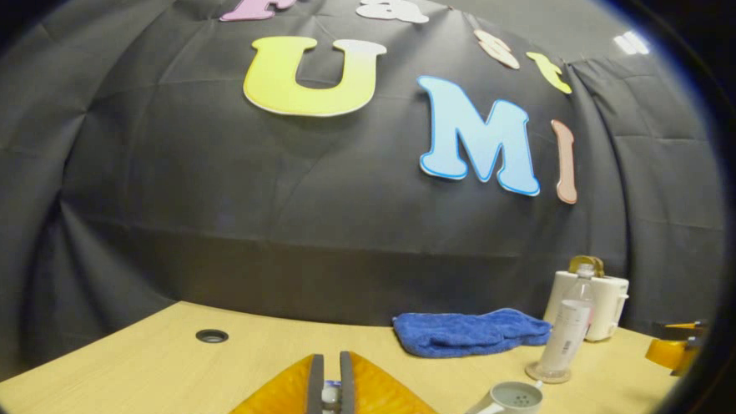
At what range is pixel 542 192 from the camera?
2.204 ft

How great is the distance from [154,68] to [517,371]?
3.895 feet

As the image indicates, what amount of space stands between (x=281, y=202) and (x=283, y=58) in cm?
43.6

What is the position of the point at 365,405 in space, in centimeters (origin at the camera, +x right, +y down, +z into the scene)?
(0.2, 8.0, 7.1)

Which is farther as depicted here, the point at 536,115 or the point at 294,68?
the point at 536,115

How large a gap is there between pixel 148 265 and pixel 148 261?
0.48 inches

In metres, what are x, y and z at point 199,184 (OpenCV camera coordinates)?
(-0.357, -0.067, 0.491)

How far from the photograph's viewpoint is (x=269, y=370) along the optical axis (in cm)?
28.5

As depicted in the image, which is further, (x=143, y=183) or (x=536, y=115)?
(x=536, y=115)

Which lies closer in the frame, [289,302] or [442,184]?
[289,302]

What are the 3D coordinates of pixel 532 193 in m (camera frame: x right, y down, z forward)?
(0.468, -0.059, 0.652)

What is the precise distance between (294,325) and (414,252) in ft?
1.030

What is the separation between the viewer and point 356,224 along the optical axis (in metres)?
0.555

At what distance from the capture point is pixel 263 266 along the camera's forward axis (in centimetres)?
51.1

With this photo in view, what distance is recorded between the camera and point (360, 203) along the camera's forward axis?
1.844 ft

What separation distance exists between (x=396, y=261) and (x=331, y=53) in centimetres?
63.0

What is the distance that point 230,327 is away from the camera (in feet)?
1.321

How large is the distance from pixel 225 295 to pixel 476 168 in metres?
0.682

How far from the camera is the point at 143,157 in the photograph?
0.459m

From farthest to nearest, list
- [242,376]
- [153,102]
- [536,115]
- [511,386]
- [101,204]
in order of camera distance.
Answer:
[536,115] → [153,102] → [101,204] → [242,376] → [511,386]

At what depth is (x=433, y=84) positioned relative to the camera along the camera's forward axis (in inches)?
25.70

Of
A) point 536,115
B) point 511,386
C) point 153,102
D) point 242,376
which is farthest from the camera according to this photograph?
point 536,115

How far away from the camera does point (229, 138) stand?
1.693 ft
